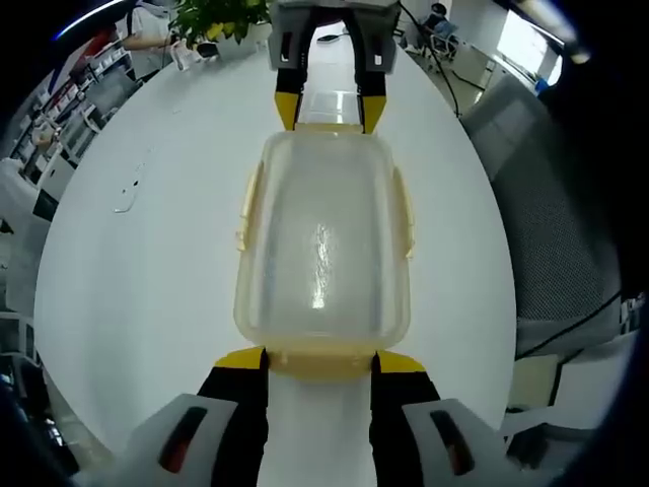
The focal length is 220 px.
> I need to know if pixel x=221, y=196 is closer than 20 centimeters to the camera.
Nope
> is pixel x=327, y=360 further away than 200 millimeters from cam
Nope
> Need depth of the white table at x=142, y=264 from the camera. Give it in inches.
Roughly 8.2 inches.
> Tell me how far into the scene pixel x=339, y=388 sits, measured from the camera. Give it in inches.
6.6 inches, roughly.
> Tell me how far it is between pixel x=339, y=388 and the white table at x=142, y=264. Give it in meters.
Looks like 0.277 meters.
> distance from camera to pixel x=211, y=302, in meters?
Approximately 0.195 meters.
